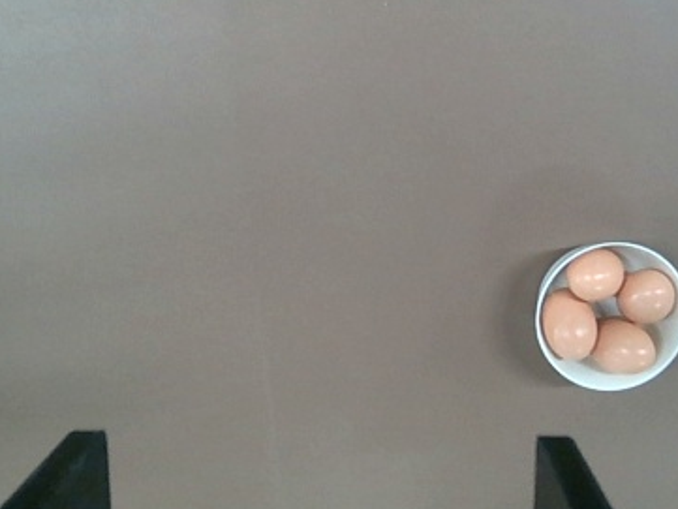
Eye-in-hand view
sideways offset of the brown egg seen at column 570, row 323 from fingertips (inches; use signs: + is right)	6
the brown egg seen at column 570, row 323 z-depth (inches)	22
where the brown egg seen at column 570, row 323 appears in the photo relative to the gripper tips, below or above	above
